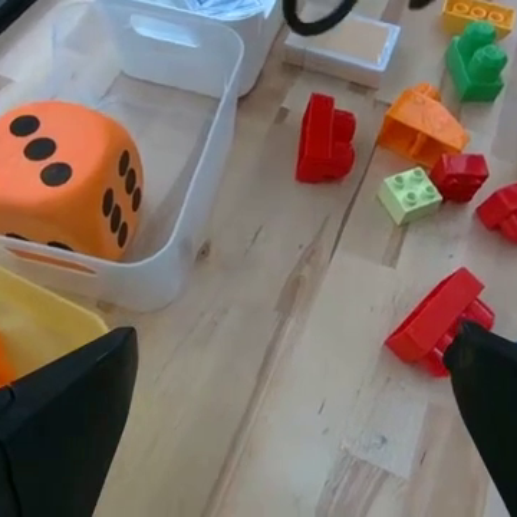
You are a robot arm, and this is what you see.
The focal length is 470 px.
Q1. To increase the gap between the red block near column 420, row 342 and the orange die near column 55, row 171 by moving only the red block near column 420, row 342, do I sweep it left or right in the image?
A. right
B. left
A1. A

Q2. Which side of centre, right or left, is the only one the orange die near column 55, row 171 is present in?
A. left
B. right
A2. A

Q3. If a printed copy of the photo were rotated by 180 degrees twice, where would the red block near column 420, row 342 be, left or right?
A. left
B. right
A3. B

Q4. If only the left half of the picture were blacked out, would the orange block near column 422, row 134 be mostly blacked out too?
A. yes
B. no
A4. B

